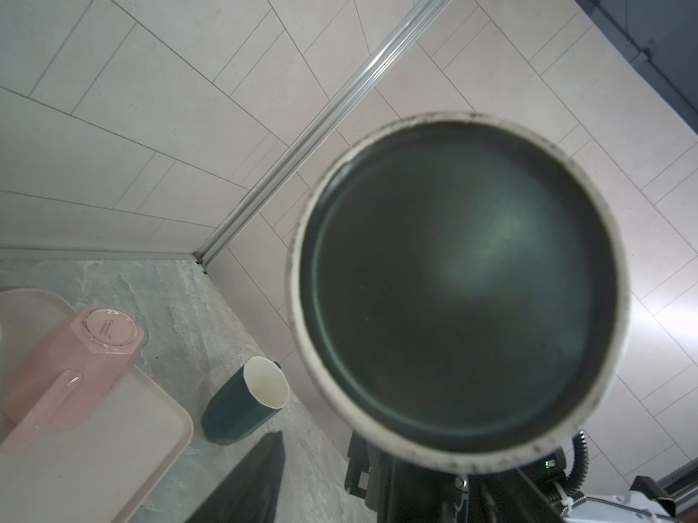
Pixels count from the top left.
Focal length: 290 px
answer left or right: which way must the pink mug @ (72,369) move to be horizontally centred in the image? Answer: right
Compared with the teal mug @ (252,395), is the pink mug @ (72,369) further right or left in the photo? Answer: left
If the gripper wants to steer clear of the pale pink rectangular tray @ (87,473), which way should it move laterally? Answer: right
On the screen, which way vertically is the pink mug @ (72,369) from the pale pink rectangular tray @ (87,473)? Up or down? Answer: up
